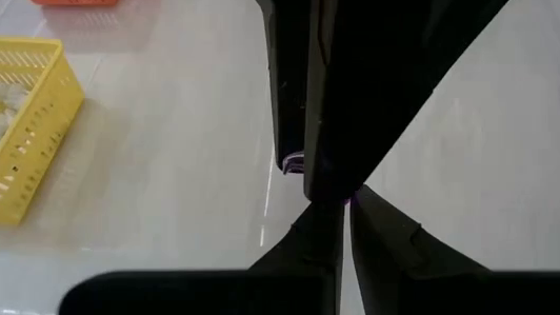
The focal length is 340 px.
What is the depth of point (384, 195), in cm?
26.7
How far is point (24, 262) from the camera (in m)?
0.246
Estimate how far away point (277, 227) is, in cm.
25.6
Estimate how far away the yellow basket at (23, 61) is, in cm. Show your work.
Actual size: about 13.1 cm
Edges: (29, 201), (30, 38)
Apparent size = sqrt((30 - 29)^2 + (201 - 38)^2) = 163 px
Distance = focal length * actual size / apparent size = 340 * 13.1 / 163 = 27.3 cm
